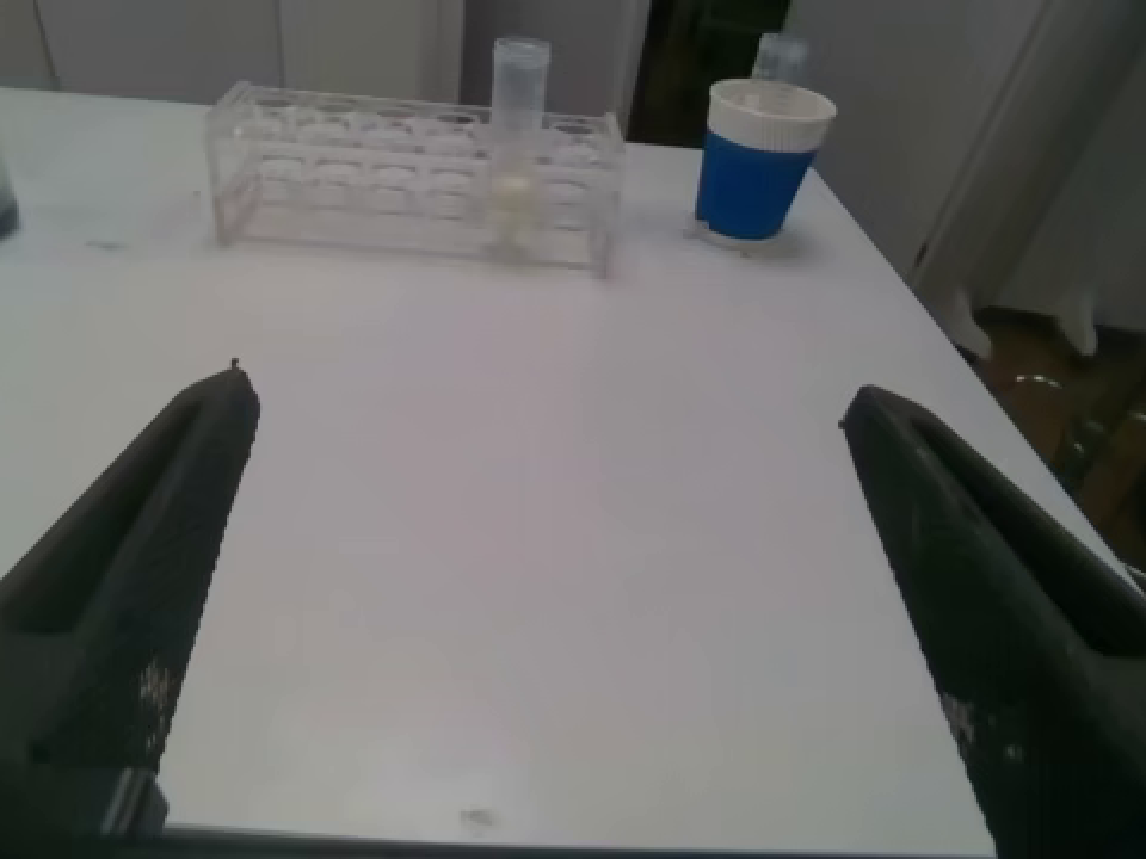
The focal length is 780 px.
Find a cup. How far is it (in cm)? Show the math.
Location: (769, 118)
Endpoints: (754, 240), (775, 81)
Size in pixels = sqrt((775 - 754)**2 + (240 - 81)**2) = 160 px
Real size ~ 9.8 cm
Distance = focal length * real size / size in pixels = 780 * 9.8 / 160 = 47.8 cm
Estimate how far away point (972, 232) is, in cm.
160.7
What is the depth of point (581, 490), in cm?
33.0
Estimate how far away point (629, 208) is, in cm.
55.1
